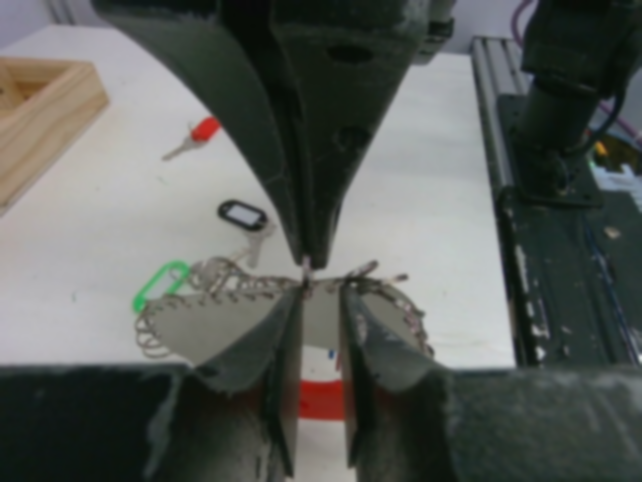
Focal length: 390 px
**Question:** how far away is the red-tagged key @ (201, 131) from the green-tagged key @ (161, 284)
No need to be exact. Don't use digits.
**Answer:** two hundred five millimetres

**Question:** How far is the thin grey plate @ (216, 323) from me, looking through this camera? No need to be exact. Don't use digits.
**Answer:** one hundred seventy-eight millimetres

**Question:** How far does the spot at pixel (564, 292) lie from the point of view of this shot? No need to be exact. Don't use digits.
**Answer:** two hundred seventy-eight millimetres

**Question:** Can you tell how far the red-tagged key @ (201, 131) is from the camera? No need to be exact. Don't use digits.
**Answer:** four hundred twenty-two millimetres

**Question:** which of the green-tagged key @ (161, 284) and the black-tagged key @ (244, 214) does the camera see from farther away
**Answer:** the black-tagged key

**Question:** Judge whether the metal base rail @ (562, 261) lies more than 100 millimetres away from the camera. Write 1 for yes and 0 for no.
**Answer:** 1

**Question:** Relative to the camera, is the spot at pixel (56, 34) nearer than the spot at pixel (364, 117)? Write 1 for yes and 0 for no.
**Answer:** 0

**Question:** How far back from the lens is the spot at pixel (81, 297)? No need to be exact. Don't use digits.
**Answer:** two hundred seventy-seven millimetres

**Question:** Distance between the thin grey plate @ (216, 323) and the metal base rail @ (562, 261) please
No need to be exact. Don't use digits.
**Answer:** two hundred sixty-two millimetres

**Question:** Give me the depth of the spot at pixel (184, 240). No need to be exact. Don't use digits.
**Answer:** three hundred sixteen millimetres

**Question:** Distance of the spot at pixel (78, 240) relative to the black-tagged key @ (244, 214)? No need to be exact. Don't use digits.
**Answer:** one hundred thirty-five millimetres

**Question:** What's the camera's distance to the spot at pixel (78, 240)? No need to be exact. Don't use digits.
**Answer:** three hundred fifteen millimetres

